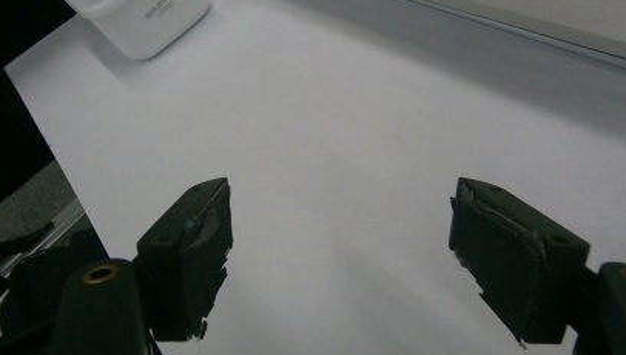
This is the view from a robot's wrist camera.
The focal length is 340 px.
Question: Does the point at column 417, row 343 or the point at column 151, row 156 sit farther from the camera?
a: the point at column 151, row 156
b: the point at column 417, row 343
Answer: a

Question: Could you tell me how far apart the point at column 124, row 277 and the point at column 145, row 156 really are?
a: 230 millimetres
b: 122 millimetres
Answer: a

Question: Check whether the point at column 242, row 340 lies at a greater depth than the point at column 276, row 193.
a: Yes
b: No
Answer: b

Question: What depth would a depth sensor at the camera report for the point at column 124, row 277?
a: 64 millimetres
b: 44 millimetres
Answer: a

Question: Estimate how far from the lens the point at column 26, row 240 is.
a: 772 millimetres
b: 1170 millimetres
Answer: b

